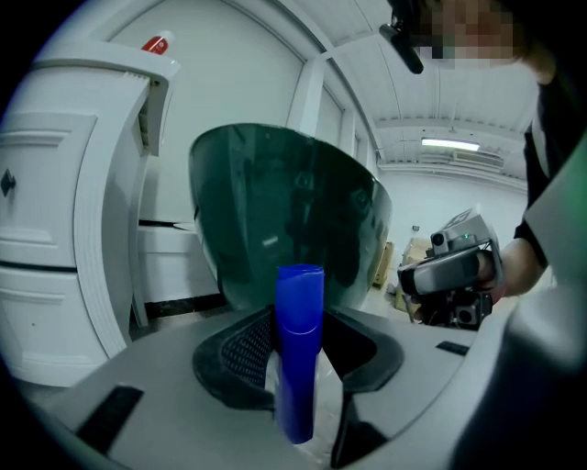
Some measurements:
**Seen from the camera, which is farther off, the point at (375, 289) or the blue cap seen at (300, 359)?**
Of the point at (375, 289) and the blue cap seen at (300, 359), the one farther from the camera is the point at (375, 289).

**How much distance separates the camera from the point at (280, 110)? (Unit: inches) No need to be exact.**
The estimated depth of the point at (280, 110) from the camera is 39in.

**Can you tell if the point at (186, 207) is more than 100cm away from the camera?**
no

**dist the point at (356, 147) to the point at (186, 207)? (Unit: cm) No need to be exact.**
Taking depth into account, the point at (356, 147) and the point at (186, 207) are 304cm apart.

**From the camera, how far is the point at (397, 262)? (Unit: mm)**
The point at (397, 262) is at a depth of 2754mm.

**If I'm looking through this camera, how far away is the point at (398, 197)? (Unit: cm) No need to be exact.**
The point at (398, 197) sits 305cm from the camera.

